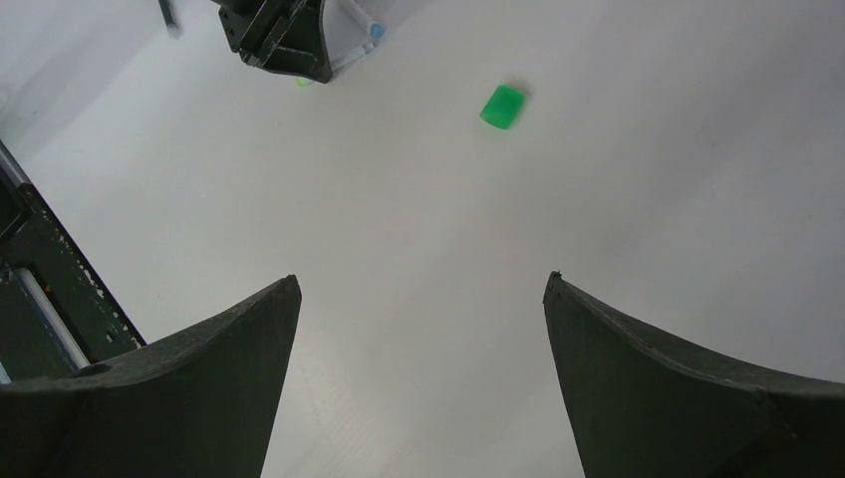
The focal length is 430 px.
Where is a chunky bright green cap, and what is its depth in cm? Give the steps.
Location: (501, 106)
Edges: (492, 125), (515, 89)
Size in pixels = √((515 − 492)² + (125 − 89)²) = 43 px
Physical size ≈ 3.5 cm
Depth = focal length × physical size / size in pixels = 430 × 3.5 / 43 = 35.0 cm
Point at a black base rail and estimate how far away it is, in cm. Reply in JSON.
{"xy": [51, 289], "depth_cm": 42.4}
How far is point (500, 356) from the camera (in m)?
0.319
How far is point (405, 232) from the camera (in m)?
0.356
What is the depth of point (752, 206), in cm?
30.4
